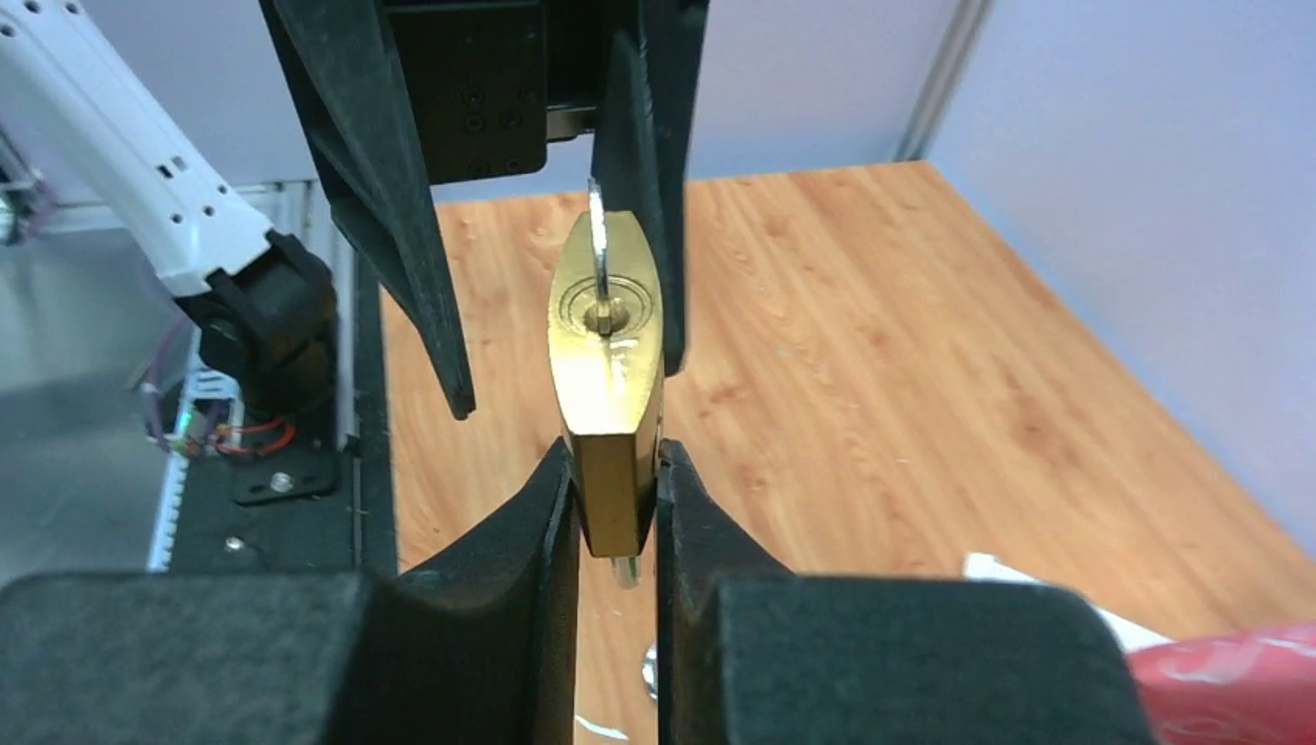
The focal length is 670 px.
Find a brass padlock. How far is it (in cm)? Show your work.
Location: (610, 373)
Edge pixels: (554, 383), (664, 381)
Apparent span = √((664 − 554)² + (383 − 381)²) = 110 px
Real span ≈ 1.6 cm
Distance from the camera = focal length × real span / apparent span = 670 × 1.6 / 110 = 9.7 cm
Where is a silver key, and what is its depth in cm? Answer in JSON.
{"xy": [595, 218], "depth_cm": 9.8}
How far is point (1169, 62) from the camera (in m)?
0.599
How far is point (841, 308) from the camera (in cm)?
68.8
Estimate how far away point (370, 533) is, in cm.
48.1
